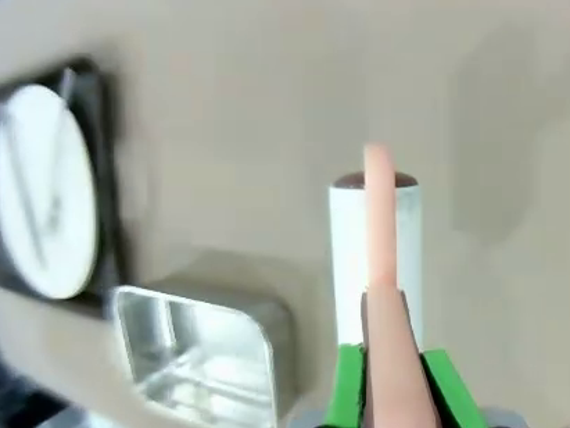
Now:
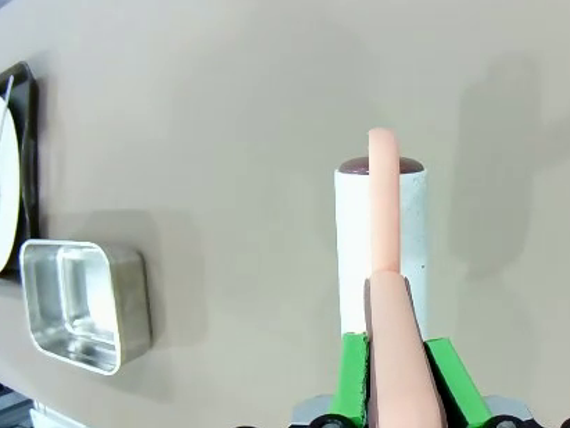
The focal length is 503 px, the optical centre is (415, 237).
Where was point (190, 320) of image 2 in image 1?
hidden
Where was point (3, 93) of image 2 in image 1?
[57, 88]
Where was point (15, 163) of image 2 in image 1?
[85, 176]
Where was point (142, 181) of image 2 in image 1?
[283, 225]
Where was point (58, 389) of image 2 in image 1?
[153, 420]
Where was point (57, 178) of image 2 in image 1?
[148, 201]
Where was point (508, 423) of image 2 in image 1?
on the gripper
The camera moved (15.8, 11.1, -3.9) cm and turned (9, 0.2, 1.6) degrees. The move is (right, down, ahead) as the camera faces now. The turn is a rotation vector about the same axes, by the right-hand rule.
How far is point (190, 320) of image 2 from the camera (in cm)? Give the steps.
Match in image 1: hidden, so can't triangulate
Estimated depth ~ 43.5 cm
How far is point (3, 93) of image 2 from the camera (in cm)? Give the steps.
Match in image 1: (57, 88)
Lens distortion: too large to triangulate
Estimated depth ~ 50.0 cm
